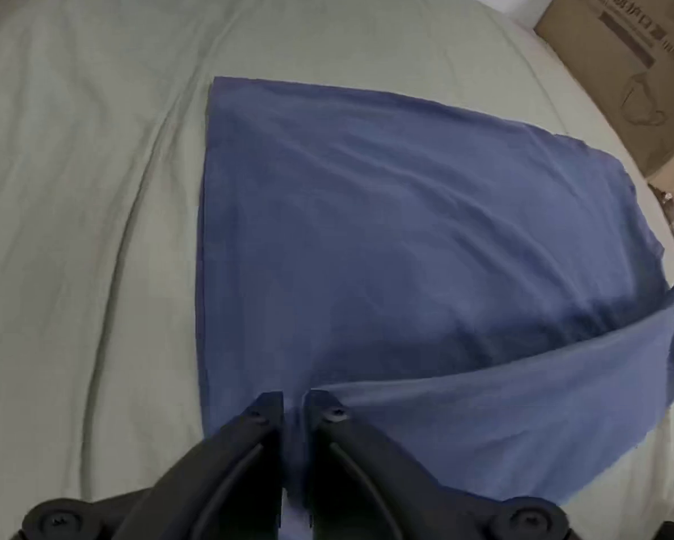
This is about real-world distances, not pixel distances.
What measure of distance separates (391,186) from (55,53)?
0.380 meters

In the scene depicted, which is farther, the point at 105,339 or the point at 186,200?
the point at 186,200

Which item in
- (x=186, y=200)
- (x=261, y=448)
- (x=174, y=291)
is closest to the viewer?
(x=261, y=448)

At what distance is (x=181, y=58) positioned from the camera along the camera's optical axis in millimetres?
234

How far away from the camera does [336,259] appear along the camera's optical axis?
19.3 centimetres

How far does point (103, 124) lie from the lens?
186 mm

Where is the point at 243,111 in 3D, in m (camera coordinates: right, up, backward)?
(-0.070, 0.123, -0.221)

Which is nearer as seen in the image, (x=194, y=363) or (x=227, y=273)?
(x=194, y=363)

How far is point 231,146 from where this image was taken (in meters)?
0.206

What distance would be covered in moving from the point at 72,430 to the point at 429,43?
0.543m

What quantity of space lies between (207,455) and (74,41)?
42.2 cm

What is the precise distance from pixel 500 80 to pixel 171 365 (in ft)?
1.715

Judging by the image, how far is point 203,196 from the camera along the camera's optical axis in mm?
185

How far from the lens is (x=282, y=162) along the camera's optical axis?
0.211m

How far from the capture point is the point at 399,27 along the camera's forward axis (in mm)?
367

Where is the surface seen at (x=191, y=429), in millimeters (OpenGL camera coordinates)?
(-69, -80, -136)

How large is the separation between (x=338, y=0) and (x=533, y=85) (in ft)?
1.138

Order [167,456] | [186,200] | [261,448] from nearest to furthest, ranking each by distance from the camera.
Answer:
[261,448], [167,456], [186,200]

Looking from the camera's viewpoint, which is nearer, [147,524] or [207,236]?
[147,524]

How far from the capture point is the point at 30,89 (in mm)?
177

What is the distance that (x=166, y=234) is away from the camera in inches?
6.69

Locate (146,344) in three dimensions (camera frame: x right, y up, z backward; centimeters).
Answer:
(-9.8, -4.0, -14.5)

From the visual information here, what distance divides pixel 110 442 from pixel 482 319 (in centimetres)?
23.4
